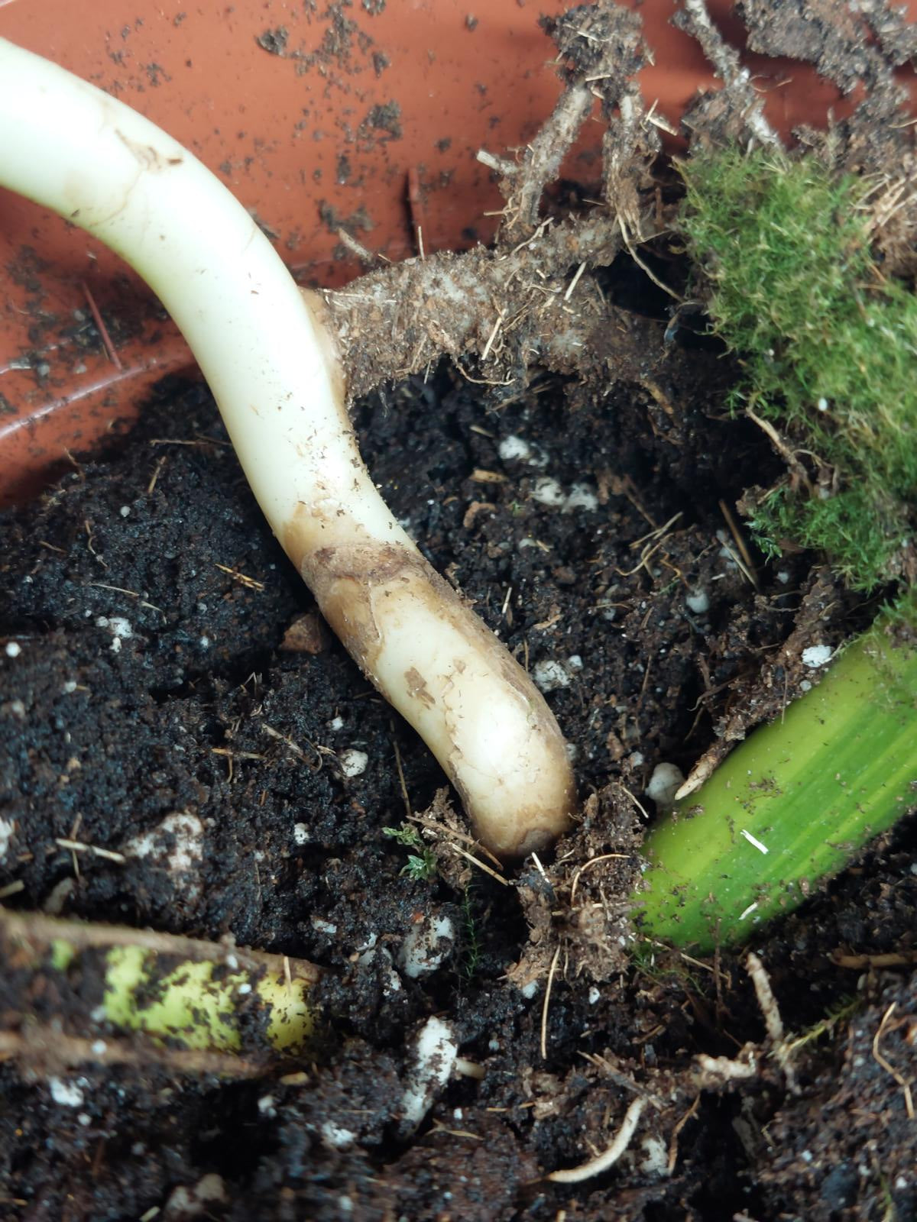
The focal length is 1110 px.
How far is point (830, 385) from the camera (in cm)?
15.8
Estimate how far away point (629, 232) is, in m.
0.177
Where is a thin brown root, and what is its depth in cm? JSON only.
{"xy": [772, 1017], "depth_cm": 14.8}
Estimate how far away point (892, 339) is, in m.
0.155
